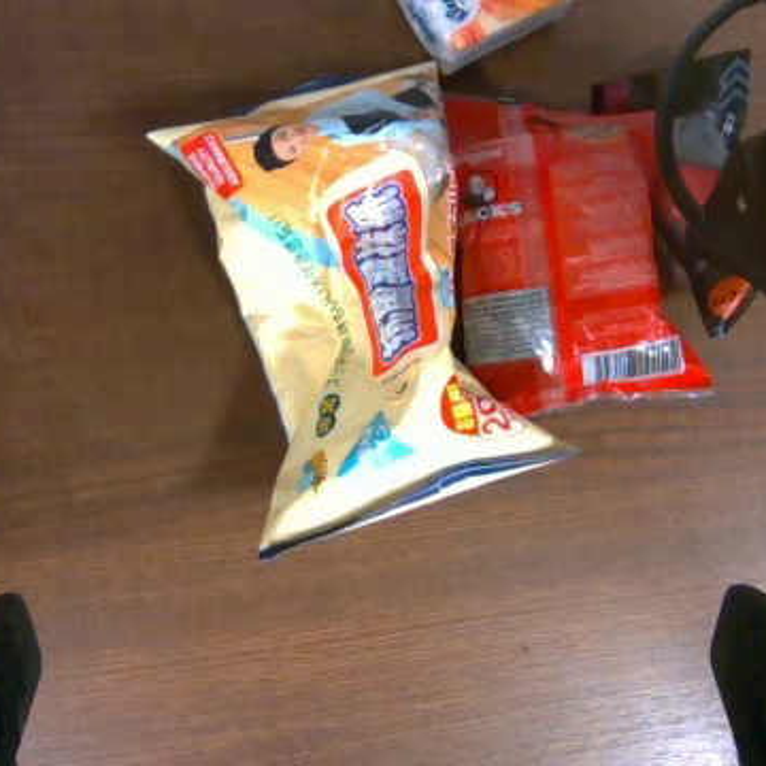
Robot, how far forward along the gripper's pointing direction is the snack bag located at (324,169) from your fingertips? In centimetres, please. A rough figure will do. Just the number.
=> 22
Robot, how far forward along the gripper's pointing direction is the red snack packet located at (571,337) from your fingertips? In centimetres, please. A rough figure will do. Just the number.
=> 21
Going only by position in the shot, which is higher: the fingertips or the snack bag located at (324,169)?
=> the snack bag located at (324,169)
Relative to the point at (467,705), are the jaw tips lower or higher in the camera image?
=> higher
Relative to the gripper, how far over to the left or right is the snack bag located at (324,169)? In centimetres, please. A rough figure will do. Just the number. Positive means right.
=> -2
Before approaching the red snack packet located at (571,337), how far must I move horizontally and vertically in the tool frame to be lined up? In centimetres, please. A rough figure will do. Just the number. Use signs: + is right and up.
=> (+8, -4)
